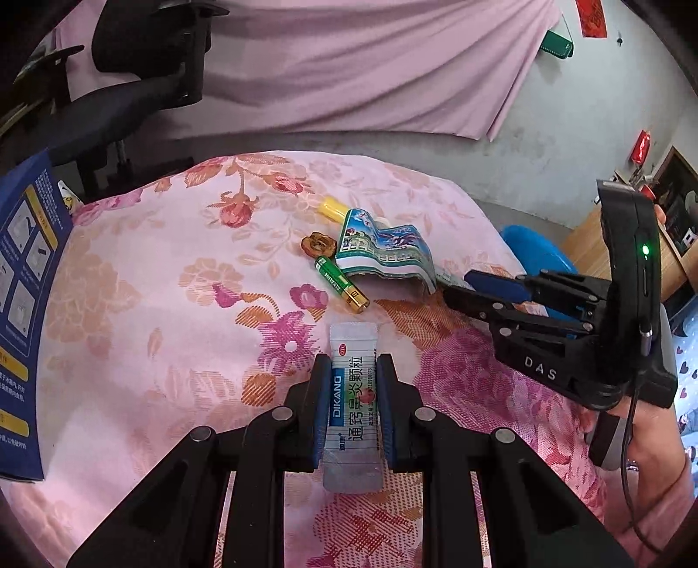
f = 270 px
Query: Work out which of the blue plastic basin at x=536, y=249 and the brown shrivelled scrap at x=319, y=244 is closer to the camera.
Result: The brown shrivelled scrap.
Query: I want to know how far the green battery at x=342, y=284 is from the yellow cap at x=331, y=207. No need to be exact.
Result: 90 millimetres.
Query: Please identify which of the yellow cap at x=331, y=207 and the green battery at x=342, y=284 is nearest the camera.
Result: The green battery.
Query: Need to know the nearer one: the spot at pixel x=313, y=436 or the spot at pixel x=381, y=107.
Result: The spot at pixel x=313, y=436.
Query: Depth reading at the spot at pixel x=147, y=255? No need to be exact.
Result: 126 millimetres.
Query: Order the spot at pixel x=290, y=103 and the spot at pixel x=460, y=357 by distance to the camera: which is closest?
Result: The spot at pixel x=460, y=357.
